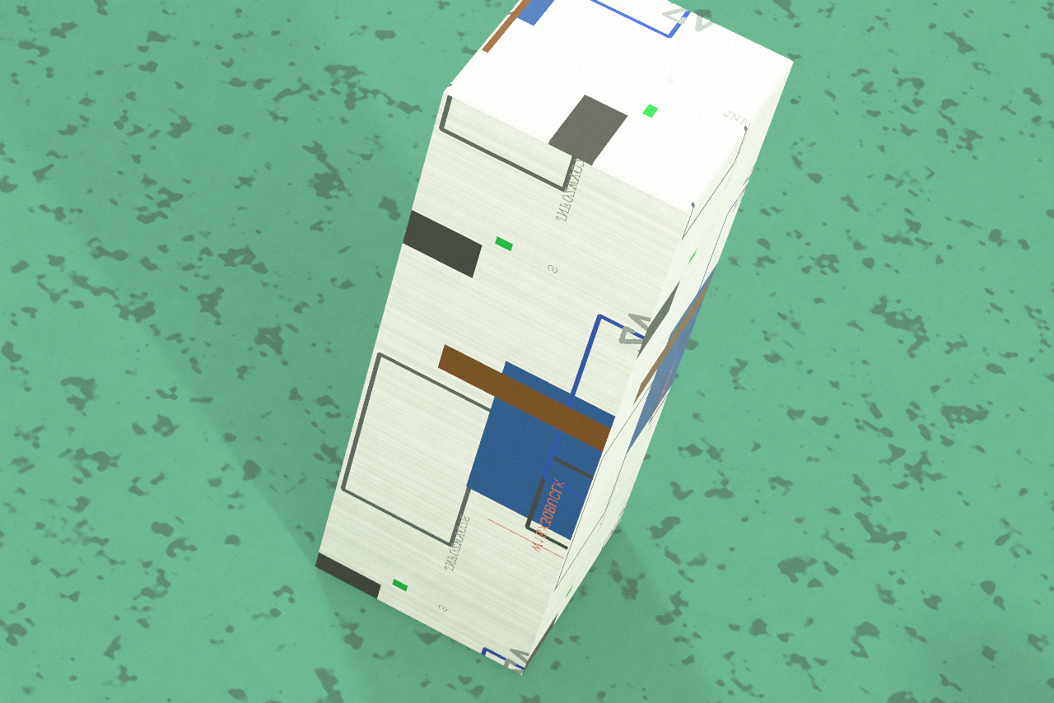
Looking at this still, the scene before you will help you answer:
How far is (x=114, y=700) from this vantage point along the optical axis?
83.7 cm

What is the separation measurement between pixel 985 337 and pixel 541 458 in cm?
25.0

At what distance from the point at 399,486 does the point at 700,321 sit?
0.577ft

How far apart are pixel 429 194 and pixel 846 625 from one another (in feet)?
0.72

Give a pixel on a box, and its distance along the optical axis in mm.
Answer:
(543, 309), 782 mm

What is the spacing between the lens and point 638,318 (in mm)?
770

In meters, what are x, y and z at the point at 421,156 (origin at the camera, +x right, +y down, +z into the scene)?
(-0.035, -0.065, 1.014)

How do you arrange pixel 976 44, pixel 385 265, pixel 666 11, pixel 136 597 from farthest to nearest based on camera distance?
pixel 976 44
pixel 385 265
pixel 136 597
pixel 666 11

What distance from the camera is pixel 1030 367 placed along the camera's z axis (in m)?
1.01

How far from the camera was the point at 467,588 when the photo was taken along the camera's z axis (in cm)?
86.1

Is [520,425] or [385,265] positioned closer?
[520,425]

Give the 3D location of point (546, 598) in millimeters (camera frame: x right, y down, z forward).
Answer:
(5, 69, 849)

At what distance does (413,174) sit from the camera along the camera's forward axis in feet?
3.31

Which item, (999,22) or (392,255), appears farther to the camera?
(999,22)

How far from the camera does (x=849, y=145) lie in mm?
1067

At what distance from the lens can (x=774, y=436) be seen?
962 millimetres

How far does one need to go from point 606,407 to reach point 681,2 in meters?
0.34

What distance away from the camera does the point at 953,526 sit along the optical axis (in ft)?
3.12
